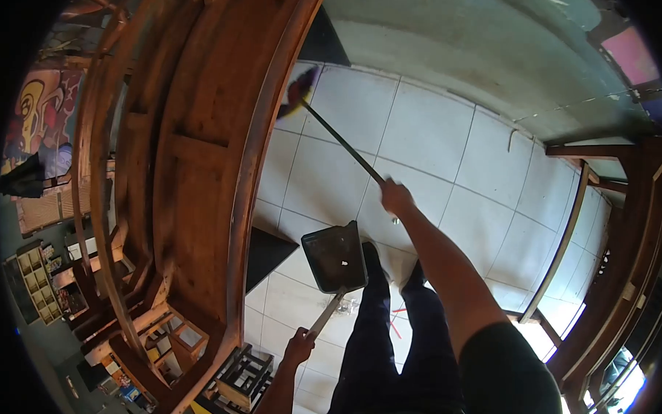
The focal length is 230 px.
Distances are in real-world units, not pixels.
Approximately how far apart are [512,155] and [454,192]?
407 millimetres

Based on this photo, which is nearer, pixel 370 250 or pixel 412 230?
pixel 412 230

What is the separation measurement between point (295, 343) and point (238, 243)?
33.8 centimetres

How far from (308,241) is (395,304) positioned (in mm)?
657

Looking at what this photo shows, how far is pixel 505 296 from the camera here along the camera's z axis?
98.7cm

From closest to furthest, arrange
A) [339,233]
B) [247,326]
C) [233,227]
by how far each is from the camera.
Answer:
[233,227] < [339,233] < [247,326]

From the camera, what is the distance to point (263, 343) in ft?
5.058

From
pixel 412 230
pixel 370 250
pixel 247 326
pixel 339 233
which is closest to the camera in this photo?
pixel 412 230

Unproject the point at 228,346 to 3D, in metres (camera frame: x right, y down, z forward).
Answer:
(-0.268, 0.355, 0.451)

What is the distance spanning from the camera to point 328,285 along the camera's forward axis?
35.80 inches

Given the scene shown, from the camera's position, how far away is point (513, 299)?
97.1cm

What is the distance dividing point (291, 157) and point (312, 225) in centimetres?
38.4

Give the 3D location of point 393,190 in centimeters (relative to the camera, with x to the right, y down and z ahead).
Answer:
(16.1, -4.2, 56.1)

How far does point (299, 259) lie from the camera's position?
124.0cm

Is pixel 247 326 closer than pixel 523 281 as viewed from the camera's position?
No

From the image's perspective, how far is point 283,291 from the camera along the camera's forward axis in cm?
135.2

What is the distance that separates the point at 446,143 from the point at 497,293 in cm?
93.6

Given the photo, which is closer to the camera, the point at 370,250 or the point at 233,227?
the point at 233,227

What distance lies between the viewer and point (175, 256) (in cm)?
50.7

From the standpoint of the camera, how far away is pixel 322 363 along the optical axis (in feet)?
4.384

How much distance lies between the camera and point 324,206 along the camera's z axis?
1.165 metres

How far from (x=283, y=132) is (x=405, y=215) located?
2.908ft

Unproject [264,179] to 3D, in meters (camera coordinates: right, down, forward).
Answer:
(-0.380, -0.157, 1.235)
